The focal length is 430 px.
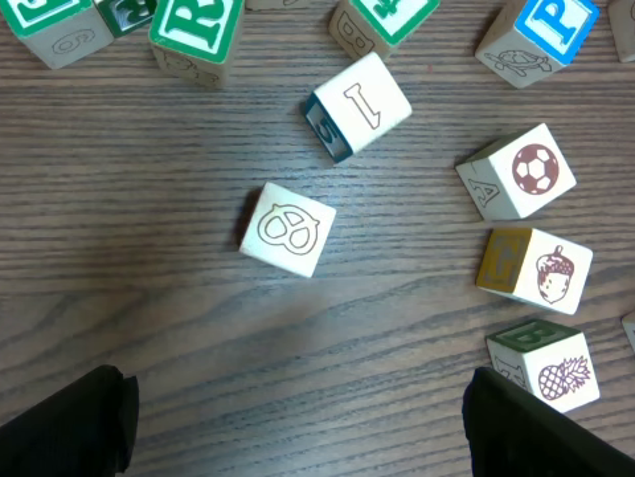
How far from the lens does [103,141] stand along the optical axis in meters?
0.18

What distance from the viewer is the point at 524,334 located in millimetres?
204

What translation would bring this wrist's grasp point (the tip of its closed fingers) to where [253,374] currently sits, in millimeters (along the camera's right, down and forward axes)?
(-21, 28, 98)

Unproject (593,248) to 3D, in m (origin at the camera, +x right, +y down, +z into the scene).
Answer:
(0.138, 0.005, 0.226)

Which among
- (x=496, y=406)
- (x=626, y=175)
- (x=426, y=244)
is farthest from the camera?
(x=626, y=175)

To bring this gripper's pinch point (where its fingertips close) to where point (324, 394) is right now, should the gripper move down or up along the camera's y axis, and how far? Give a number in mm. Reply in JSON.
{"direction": "down", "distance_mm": 38}

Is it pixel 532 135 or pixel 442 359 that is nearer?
pixel 532 135

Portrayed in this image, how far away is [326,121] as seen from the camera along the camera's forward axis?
176mm

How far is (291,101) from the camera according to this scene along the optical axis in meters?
0.20

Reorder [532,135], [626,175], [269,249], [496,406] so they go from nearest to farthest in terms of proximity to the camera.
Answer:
1. [496,406]
2. [269,249]
3. [532,135]
4. [626,175]

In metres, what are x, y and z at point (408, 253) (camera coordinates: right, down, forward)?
(0.042, 0.007, 0.207)

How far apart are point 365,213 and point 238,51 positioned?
0.09 m

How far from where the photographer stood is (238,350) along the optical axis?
192mm

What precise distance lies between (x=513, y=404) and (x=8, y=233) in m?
0.19

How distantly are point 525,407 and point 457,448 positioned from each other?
16.0 cm

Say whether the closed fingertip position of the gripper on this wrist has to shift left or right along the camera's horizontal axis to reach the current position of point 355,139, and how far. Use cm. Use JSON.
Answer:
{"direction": "right", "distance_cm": 2.3}

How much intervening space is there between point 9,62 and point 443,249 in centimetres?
21.0

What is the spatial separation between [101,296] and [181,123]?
0.08 metres

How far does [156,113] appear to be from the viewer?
183 millimetres

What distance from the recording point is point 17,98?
17.2 centimetres

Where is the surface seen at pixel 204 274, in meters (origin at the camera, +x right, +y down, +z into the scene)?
(-0.051, 0.016, 0.188)

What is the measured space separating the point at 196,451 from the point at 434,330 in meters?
0.12

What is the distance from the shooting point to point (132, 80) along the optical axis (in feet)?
0.59

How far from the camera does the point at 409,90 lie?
20.6 cm

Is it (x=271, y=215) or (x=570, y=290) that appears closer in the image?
(x=271, y=215)

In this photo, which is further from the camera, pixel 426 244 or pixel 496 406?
pixel 426 244

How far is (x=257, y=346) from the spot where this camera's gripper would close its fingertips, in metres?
0.10
